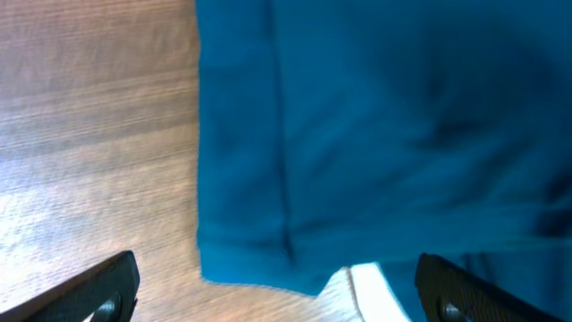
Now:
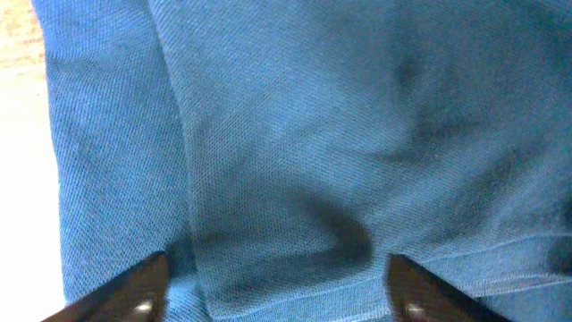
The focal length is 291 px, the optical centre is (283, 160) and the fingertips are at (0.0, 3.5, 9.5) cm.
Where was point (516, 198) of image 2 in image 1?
[511, 178]
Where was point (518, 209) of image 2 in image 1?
[512, 187]
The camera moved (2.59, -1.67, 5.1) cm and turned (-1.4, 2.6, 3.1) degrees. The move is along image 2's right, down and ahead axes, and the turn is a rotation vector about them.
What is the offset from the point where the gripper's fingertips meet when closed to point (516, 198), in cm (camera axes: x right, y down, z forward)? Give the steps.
Same point in image 1: (511, 178)
Lens distortion: small
Without the rotation = (511, 178) rotated by (1.4, -2.6, -3.1) degrees = (491, 159)
Parallax in y = 159 - 198 = -39 px
Pixels from centre = 159 - 160 = -1 px
Depth = (focal length × move down - pixels from centre × move ahead) / parallax = (291 × (-1.67) - (-1) × 5.1) / (-39) = (-485.97 - (-5.1)) / (-39) = -480.87 / (-39) = 12.3 cm
Right of the camera ≈ 10.0 cm
Down from the camera ≈ 1.6 cm
Offset = (right, down, depth) - fingertips = (10.0, 1.6, 12.3) - (0.0, 3.5, 9.5) = (10.0, -1.9, 2.8) cm
Between the fingers? no
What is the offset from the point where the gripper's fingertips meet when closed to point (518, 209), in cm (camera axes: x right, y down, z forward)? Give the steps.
Same point in image 1: (512, 187)
Lens distortion: small
Without the rotation = (512, 187) rotated by (1.4, -2.6, -3.1) degrees = (492, 167)
Parallax in y = 167 - 209 = -42 px
Pixels from centre = 167 - 160 = 7 px
Depth = (focal length × move down - pixels from centre × move ahead) / parallax = (291 × (-1.67) - 7 × 5.1) / (-42) = (-485.97 - 35.7) / (-42) = -521.67 / (-42) = 12.4 cm
Right of the camera ≈ 10.2 cm
Down from the camera ≈ 2.1 cm
Offset = (right, down, depth) - fingertips = (10.2, 2.1, 12.4) - (0.0, 3.5, 9.5) = (10.2, -1.4, 2.9) cm
Between the fingers? no
